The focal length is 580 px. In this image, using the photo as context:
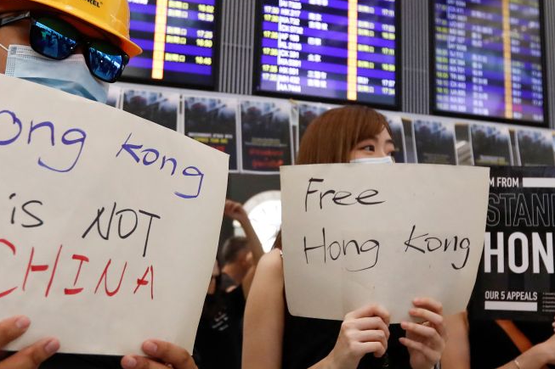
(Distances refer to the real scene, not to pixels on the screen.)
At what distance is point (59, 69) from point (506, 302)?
109cm

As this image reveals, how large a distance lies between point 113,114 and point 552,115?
136 inches

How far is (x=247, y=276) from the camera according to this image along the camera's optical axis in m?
2.83

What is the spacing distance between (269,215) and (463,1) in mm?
1832

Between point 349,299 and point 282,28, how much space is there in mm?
2246

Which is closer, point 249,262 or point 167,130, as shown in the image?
point 167,130

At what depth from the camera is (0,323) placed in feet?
2.15

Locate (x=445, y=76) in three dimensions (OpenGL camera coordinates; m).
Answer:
(1.00, 0.64, -3.38)

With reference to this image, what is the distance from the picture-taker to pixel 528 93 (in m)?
3.57

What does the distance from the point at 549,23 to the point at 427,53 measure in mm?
1026

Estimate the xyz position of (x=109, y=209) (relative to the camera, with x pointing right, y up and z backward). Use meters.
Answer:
(-0.22, -0.03, -0.77)

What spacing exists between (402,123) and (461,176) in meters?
2.15

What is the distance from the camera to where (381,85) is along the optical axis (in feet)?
10.6

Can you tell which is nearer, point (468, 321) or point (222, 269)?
point (468, 321)

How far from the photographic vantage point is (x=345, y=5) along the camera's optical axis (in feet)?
10.7

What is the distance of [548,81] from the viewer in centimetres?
364

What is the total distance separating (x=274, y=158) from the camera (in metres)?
2.93

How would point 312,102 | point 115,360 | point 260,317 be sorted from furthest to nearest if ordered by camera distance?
point 312,102
point 260,317
point 115,360

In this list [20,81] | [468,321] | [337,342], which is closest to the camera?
[20,81]

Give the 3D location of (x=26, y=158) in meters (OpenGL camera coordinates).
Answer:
(-0.30, 0.03, -0.71)

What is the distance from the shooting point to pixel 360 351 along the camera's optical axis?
1069mm

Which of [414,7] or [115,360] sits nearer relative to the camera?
[115,360]

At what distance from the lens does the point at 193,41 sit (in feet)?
9.63
